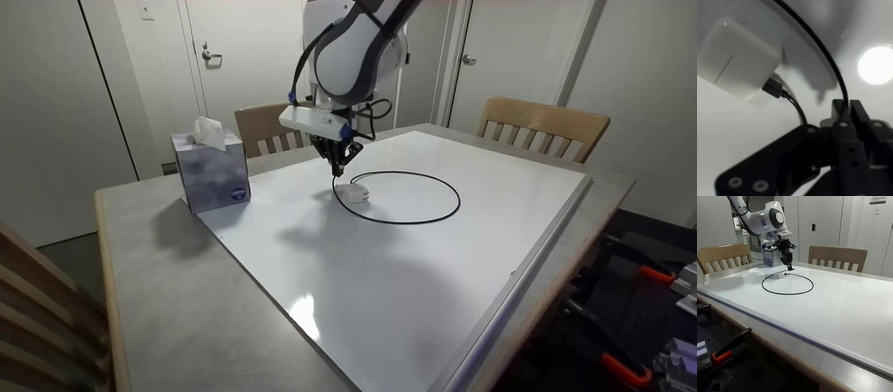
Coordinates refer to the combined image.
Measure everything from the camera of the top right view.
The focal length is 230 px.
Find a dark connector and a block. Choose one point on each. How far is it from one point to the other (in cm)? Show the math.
Dark connector: pixel (773, 87), depth ≈ 17.5 cm
Block: pixel (738, 61), depth ≈ 14.3 cm
Gap across the image ≈ 2.4 cm
Depth gap = 17.5 − 14.3 = 3.2 cm
Total distance = √(gap across the image² + depth gap²) = √(2.4² + 3.2²) = 4.0 cm
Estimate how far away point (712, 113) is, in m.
0.20
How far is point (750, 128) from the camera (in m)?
0.21
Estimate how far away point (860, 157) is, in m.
0.09
